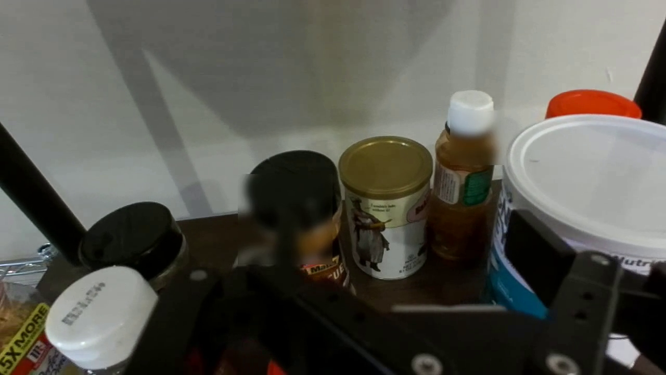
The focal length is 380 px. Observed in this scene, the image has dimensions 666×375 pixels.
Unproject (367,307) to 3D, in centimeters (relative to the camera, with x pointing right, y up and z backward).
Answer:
(0.7, -2.8, -8.8)

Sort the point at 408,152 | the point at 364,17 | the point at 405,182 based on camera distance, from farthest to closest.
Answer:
the point at 364,17, the point at 408,152, the point at 405,182

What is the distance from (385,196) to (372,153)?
4.9 cm

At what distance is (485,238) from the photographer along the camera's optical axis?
32.6 cm

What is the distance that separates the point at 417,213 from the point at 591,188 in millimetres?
118

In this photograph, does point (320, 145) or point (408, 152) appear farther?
point (320, 145)

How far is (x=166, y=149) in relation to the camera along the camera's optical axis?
489mm

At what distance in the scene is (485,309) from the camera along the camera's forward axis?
0.10 meters

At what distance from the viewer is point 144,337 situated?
8.4 cm

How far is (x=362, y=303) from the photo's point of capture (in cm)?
9.0

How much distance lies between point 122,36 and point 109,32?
1.2cm

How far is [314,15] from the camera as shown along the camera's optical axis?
15.57 inches

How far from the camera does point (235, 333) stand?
0.12 meters

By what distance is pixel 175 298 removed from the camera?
97 mm

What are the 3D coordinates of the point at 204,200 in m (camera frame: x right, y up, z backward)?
(-0.188, -0.018, -0.548)

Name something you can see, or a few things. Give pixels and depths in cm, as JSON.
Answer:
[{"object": "gold-lidded can", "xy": [388, 224], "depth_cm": 28.1}, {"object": "black-lidded jar", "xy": [298, 169], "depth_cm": 23.1}, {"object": "white-capped bottle", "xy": [461, 198], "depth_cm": 28.8}]

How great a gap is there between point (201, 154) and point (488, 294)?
38.3 centimetres

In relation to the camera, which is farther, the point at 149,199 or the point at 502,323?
the point at 149,199
